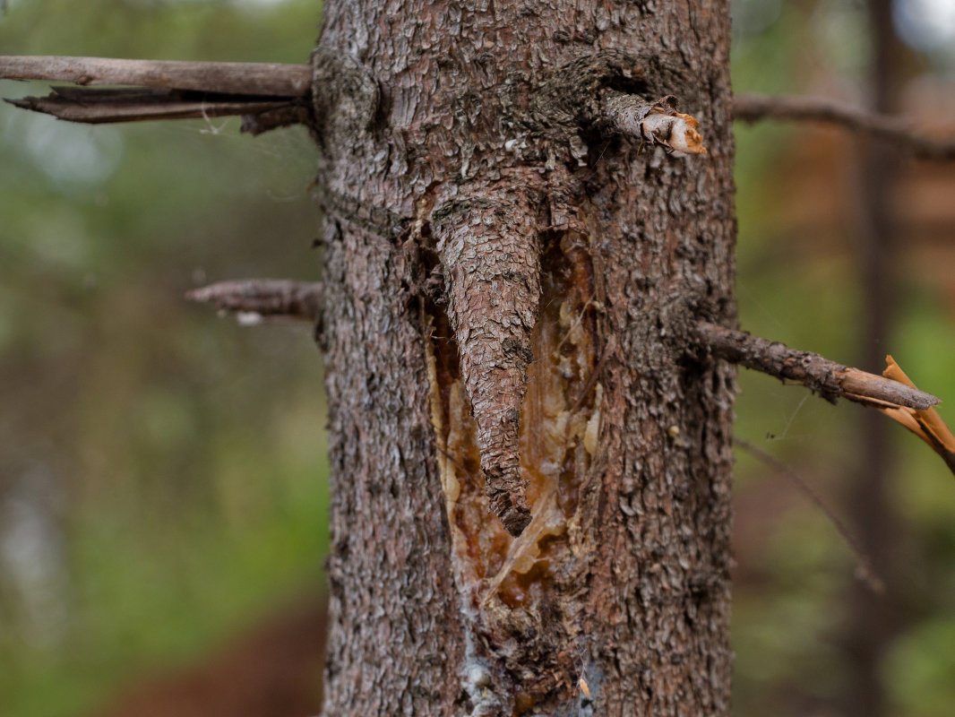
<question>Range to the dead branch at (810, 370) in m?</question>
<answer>~0.392 m</answer>
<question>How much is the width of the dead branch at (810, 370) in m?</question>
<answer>~0.012 m</answer>
